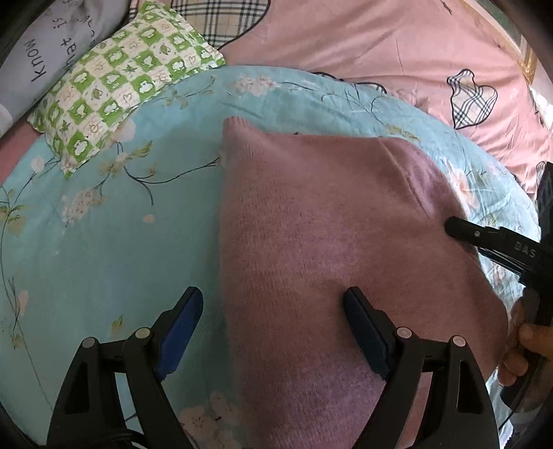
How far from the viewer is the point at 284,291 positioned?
0.102m

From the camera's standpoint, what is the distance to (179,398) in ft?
0.344

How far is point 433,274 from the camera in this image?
11.3 cm

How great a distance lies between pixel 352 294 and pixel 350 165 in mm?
118

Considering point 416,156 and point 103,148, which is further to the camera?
point 103,148

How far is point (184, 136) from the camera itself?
0.242m

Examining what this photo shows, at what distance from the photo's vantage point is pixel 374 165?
0.166 meters

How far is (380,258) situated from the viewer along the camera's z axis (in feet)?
0.396

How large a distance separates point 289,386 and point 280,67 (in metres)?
0.481

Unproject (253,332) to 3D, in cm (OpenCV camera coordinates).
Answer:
(-0.9, 4.9, 9.5)

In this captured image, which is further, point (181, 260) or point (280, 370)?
point (181, 260)

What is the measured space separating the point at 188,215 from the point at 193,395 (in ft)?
0.500

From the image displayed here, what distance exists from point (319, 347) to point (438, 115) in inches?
22.60

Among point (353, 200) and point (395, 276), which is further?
point (353, 200)

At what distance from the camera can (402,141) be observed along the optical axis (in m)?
0.177

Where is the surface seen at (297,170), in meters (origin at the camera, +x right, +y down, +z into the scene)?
(0.019, -0.048, 0.158)

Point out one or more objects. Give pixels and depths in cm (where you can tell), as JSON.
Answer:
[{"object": "grey printed pillow", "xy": [45, 55]}, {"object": "green checked pillow", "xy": [118, 86], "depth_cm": 21.8}, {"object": "small pink knit sweater", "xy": [328, 249], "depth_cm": 12.0}, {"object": "turquoise floral quilt", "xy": [104, 242], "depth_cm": 15.9}]

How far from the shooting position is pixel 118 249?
0.158 meters
